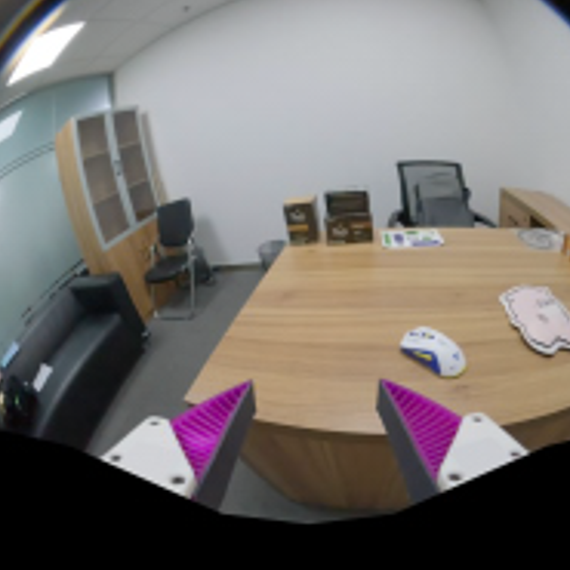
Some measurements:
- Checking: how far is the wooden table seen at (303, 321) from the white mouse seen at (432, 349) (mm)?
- About 269 mm, straight-line.
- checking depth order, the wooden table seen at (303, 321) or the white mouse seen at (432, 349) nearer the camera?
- The white mouse is nearer.
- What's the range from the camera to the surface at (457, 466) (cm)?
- Estimated at 5.8 cm.
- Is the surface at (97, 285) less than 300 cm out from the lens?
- yes
